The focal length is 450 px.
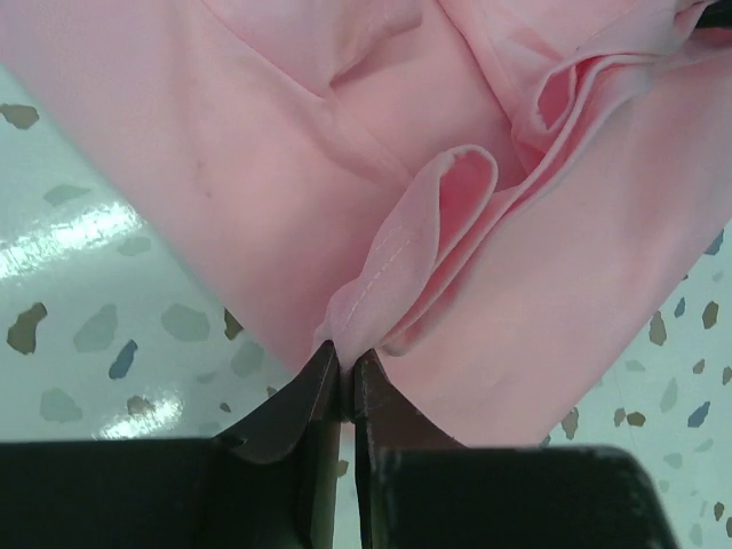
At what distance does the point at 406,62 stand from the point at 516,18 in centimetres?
5.1

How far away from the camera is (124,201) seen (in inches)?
6.43

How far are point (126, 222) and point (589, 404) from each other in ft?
0.78

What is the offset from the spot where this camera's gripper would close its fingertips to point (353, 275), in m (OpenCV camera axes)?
(0.000, -0.026, 0.037)

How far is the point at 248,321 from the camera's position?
0.18m

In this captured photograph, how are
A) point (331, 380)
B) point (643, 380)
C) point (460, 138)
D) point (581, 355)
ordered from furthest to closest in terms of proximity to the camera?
1. point (643, 380)
2. point (581, 355)
3. point (460, 138)
4. point (331, 380)

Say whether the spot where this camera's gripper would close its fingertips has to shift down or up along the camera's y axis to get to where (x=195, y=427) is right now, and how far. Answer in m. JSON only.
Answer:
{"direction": "down", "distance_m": 0.036}

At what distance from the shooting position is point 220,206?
0.557 ft

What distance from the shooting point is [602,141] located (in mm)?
202

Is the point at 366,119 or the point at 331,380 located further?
the point at 366,119

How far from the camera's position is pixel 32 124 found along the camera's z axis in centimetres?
15.3

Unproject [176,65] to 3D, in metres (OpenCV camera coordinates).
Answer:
(-0.073, -0.078, 0.163)

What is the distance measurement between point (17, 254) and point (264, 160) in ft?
0.30

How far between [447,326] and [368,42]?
0.396 ft

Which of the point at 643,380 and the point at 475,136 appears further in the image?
the point at 643,380

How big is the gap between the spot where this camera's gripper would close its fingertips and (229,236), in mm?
67

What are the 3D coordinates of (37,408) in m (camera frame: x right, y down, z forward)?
(-0.124, 0.048, 0.163)

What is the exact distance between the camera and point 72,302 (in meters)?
0.16

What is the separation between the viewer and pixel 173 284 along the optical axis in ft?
0.56

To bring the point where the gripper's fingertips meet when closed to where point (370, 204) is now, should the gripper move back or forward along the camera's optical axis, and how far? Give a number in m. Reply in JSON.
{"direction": "forward", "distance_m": 0.034}

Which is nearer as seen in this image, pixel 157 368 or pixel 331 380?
pixel 331 380

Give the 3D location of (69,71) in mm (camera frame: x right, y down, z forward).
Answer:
(-106, -72, 154)

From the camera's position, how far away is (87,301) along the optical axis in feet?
0.54

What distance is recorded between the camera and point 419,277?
13.8 cm

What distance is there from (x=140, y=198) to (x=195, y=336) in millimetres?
56

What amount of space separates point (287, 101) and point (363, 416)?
129mm

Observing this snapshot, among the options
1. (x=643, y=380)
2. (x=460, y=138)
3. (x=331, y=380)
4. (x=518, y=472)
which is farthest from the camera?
(x=643, y=380)
